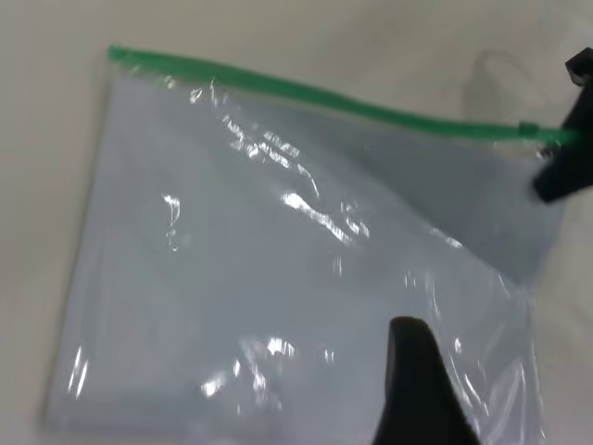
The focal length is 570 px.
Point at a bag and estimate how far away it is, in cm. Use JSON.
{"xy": [278, 278], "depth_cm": 37.6}
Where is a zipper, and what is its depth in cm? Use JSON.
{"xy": [324, 92], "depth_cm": 39.9}
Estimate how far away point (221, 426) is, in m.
0.345
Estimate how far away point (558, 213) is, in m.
0.402
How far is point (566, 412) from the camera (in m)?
0.370
